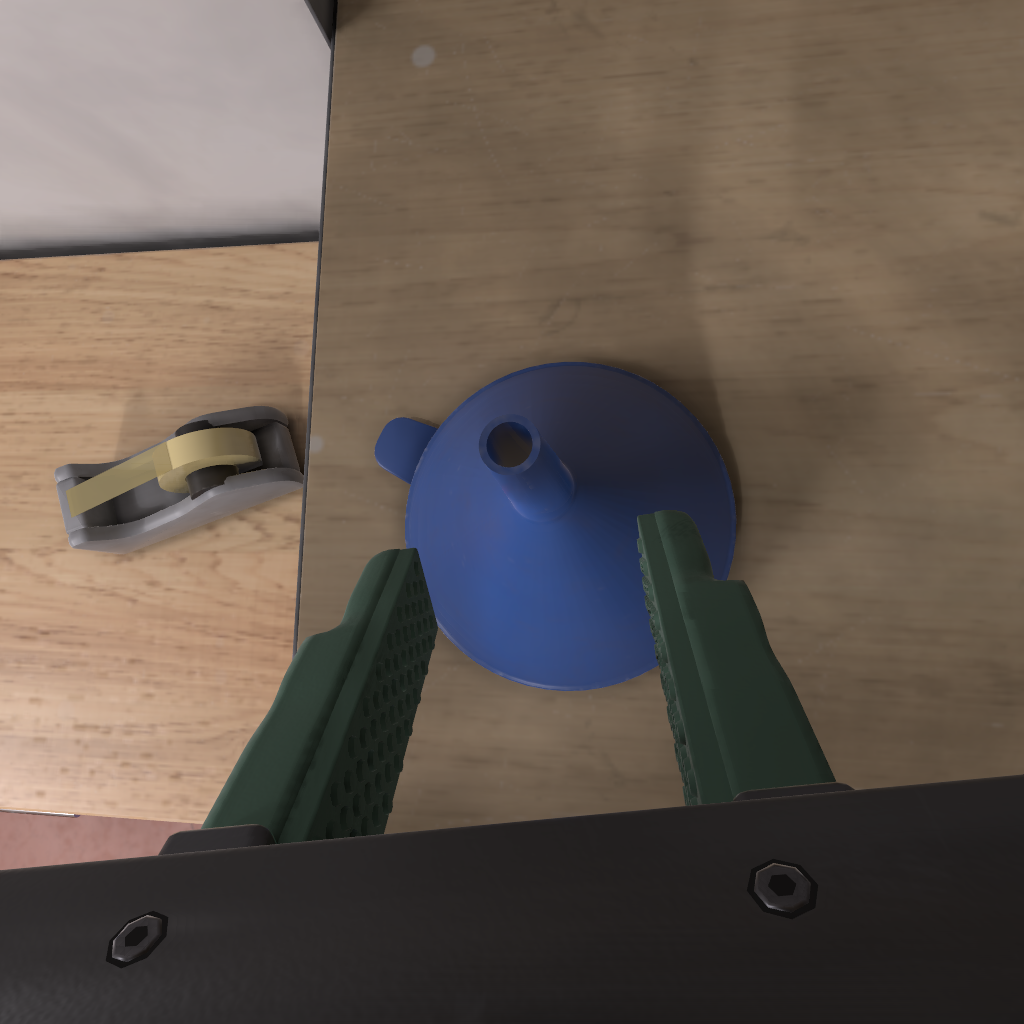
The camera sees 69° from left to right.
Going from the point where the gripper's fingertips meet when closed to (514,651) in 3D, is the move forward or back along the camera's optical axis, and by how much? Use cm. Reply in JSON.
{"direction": "forward", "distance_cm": 9.1}

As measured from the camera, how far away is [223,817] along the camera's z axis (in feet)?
0.293

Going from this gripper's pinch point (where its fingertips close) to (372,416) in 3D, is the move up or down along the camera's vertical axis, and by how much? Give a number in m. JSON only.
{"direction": "up", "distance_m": 0.049}

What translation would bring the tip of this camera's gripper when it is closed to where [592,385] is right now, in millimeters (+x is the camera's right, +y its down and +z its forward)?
(22, -54, 96)

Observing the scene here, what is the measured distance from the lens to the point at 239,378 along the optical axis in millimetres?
552

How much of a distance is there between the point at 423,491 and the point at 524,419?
0.392ft

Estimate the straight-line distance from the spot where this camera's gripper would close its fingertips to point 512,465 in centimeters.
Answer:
3.7

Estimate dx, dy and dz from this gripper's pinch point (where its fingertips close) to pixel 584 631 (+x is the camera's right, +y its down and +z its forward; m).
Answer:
(0.018, 0.024, 0.077)

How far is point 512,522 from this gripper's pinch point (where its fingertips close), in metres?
0.049

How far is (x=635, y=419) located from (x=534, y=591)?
0.064 metres

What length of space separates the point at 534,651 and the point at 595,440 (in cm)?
7.2

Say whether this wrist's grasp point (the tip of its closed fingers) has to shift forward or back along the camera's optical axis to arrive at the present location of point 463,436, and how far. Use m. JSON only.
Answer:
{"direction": "forward", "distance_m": 0.095}

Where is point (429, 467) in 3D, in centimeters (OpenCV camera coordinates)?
(-2.9, -1.5, 26.1)

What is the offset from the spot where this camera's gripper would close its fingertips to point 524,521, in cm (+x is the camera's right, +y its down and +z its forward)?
(-0.1, -1.0, 4.4)

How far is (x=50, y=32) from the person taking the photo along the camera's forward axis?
0.382 m

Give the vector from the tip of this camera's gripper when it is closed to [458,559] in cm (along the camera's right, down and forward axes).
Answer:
(-2.1, 0.2, 8.0)

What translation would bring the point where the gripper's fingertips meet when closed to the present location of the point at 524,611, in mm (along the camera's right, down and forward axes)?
(-1, 17, 73)

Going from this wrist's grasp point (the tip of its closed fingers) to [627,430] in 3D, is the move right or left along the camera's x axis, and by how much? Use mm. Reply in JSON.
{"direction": "right", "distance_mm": 31}

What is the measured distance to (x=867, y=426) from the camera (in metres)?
0.255

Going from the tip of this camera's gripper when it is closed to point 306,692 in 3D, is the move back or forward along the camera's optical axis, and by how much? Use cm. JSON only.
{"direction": "back", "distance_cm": 4.2}
